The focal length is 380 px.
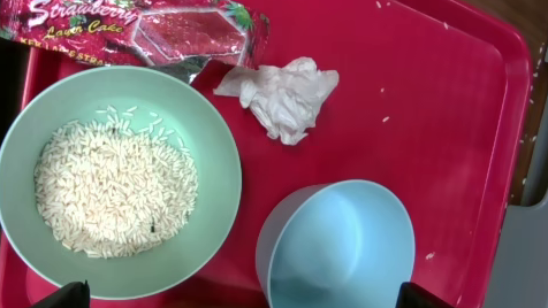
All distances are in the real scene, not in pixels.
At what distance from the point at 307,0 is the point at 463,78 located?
17.0cm

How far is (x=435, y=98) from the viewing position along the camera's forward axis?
0.335 metres

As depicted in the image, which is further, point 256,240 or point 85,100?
point 256,240

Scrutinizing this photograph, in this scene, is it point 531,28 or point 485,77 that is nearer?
point 485,77

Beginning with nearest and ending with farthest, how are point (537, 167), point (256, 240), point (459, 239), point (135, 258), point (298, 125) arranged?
point (135, 258)
point (298, 125)
point (256, 240)
point (459, 239)
point (537, 167)

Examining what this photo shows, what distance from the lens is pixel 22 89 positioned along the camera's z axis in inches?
7.77

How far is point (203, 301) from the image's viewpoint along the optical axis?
0.827 ft

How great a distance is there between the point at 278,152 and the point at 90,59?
0.446ft

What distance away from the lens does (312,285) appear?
289mm

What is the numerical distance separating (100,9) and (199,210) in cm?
12.5

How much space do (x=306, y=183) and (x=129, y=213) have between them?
0.132 metres

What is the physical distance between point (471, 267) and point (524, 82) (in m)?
0.183

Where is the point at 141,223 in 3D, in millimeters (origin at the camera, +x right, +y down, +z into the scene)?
(-78, 41, 212)

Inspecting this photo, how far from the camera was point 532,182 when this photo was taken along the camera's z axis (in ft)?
1.325

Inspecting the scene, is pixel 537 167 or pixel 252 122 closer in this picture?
pixel 252 122

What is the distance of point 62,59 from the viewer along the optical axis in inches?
7.98

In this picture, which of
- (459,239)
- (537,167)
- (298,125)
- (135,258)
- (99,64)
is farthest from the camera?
(537,167)

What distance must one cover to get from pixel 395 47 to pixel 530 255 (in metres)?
0.247

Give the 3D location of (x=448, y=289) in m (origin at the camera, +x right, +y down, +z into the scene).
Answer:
(0.167, 0.131, 0.365)

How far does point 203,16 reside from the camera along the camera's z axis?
0.197 meters

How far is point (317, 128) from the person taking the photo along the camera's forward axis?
0.282 metres

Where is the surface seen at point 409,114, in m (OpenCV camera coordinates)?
(0.112, -0.033, 0.323)

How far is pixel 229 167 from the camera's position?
210 millimetres
